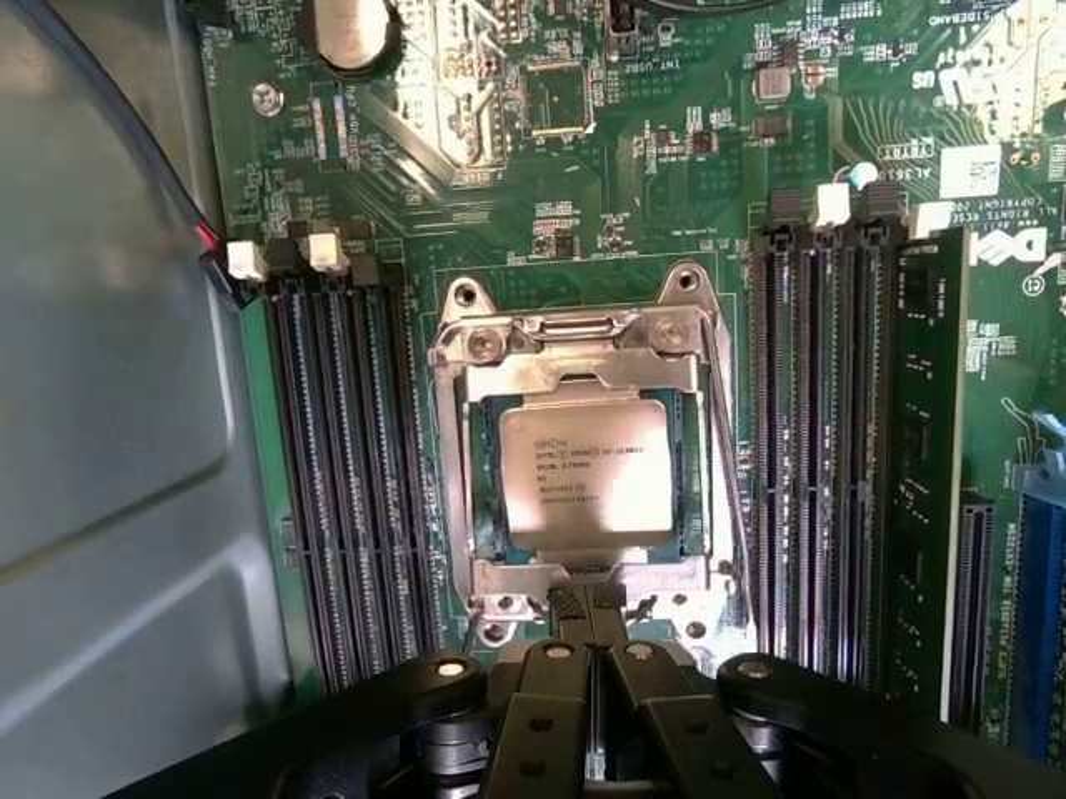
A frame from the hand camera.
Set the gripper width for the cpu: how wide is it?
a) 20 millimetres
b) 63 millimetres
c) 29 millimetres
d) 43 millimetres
d
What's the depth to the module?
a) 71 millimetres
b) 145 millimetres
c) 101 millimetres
b
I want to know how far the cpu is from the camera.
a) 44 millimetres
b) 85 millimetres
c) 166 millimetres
c
